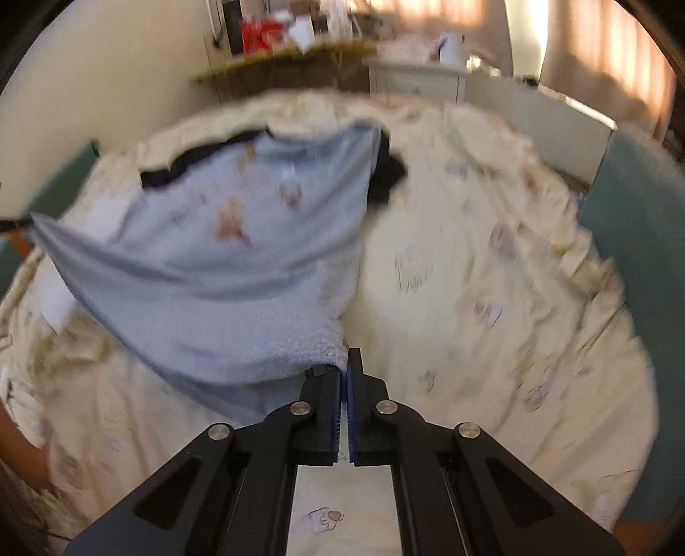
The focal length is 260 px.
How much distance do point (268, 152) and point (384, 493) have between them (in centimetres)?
54.8

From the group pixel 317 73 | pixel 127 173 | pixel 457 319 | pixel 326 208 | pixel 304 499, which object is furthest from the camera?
pixel 317 73

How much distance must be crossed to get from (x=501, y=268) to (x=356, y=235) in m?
0.181

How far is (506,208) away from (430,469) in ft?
1.196

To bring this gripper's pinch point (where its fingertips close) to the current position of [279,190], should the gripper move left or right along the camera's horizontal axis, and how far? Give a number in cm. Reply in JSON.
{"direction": "left", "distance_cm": 9.6}

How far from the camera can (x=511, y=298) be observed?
23.8 centimetres

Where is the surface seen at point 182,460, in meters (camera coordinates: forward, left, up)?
(0.050, 0.043, -0.047)

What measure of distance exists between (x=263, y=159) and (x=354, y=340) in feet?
1.288

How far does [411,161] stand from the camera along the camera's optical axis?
0.431 m

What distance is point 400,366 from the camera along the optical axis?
23.1 cm

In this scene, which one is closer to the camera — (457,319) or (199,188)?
(457,319)

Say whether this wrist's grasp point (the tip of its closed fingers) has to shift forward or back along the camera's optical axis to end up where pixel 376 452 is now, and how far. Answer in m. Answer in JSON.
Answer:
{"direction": "back", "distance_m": 0.065}

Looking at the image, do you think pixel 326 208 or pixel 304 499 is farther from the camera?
pixel 326 208

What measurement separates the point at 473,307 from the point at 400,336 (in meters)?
0.085

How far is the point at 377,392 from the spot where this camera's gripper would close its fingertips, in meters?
0.042

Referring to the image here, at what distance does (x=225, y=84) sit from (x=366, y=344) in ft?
4.742

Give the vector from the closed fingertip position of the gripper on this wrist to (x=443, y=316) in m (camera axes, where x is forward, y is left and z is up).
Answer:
(0.123, -0.102, 0.007)

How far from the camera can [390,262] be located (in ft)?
0.999

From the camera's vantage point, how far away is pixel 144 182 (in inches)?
19.27

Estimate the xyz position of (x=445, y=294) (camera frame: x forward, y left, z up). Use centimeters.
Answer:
(26.5, -11.0, -0.8)

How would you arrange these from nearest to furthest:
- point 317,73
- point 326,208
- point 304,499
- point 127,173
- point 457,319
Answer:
point 304,499, point 457,319, point 326,208, point 127,173, point 317,73

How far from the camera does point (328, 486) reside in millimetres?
172

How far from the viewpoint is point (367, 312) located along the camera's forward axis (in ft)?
0.889

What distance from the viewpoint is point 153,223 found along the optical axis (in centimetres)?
36.8

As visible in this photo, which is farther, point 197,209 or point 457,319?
point 197,209

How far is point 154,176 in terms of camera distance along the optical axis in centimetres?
48.9

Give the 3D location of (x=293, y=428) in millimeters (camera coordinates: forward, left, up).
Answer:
(70, 14, -42)
